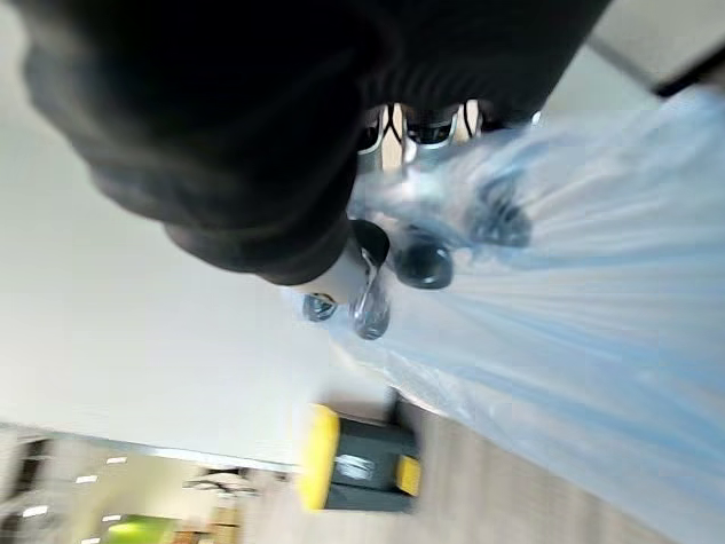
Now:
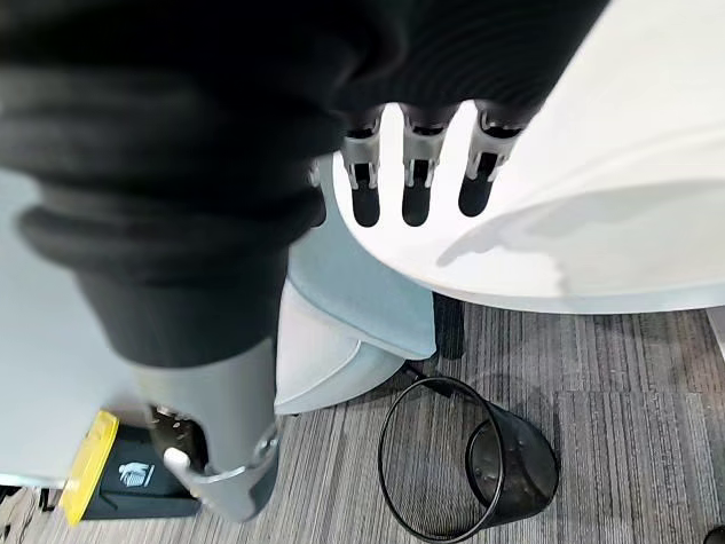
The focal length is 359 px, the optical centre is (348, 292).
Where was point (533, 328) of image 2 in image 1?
out of view
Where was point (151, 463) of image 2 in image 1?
[370, 455]
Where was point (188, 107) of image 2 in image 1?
on the gripper
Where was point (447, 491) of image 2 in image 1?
out of view
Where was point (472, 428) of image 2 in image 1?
out of view
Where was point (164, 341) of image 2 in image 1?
on the gripper
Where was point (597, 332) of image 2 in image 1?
out of view
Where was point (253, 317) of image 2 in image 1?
on the gripper
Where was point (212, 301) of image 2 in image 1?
on the gripper
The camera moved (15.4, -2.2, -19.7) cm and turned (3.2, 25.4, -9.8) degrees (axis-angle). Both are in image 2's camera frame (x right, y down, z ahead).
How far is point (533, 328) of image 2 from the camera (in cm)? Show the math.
Same point in image 1: out of view, so can't triangulate
Estimated depth: about 78.0 cm
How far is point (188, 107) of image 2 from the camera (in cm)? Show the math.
Same point in image 1: it moves with the camera, so can't triangulate
Estimated depth: about 4.4 cm
